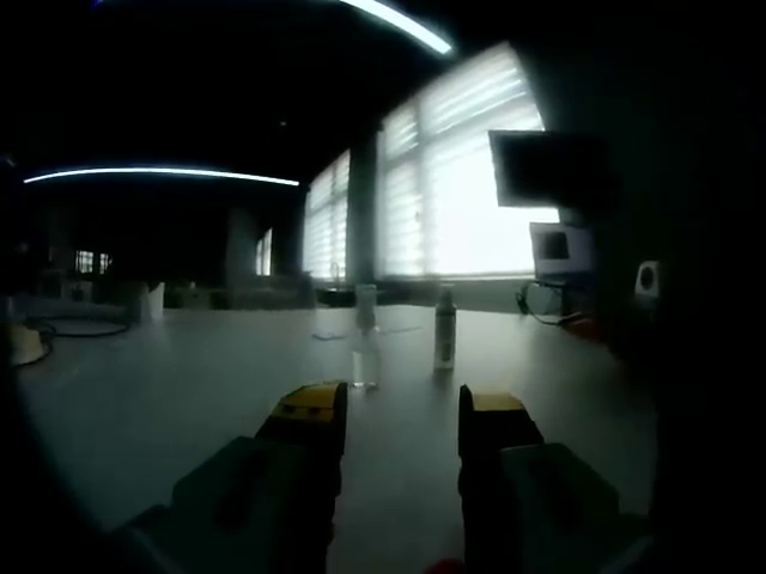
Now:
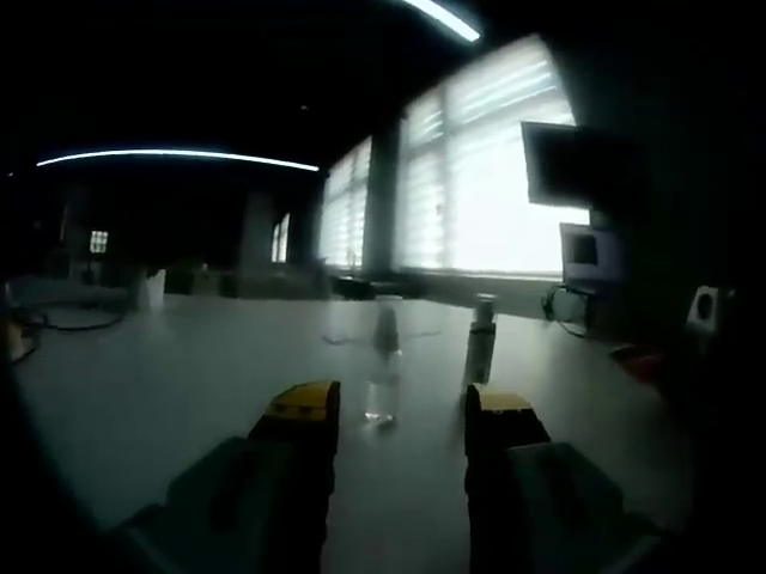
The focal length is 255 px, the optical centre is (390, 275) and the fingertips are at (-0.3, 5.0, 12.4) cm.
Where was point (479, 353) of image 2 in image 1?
[444, 331]
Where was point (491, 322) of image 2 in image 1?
[452, 305]
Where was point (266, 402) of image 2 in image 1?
[272, 402]
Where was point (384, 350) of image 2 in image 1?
[364, 327]
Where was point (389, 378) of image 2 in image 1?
[370, 349]
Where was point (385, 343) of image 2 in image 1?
[365, 322]
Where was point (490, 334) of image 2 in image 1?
[452, 315]
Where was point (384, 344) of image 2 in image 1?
[364, 323]
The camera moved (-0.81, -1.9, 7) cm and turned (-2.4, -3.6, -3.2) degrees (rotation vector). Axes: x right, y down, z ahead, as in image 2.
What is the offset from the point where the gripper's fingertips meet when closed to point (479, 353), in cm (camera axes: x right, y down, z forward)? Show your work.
Match in image 1: (444, 331)
Lens distortion: too large to triangulate
Depth by eye ≈ 26.2 cm
Right of the camera ≈ 9.8 cm
Down from the camera ≈ 8.6 cm
From the fingertips = (right, down, depth) − fingertips = (9.8, 8.6, 26.2) − (-0.3, 5.0, 12.4) = (10.1, 3.6, 13.8) cm
Would the fingertips close on that exact spot? no
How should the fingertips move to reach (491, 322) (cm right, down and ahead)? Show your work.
Match in image 1: (452, 305)
Lens distortion: too large to triangulate
Depth by eye ≈ 26.6 cm
Right of the camera ≈ 11.2 cm
Down from the camera ≈ 5.2 cm
From the fingertips = (right, down, depth) − fingertips = (11.2, 5.2, 26.6) − (-0.3, 5.0, 12.4) = (11.5, 0.2, 14.2) cm
Would the fingertips close on that exact spot? no
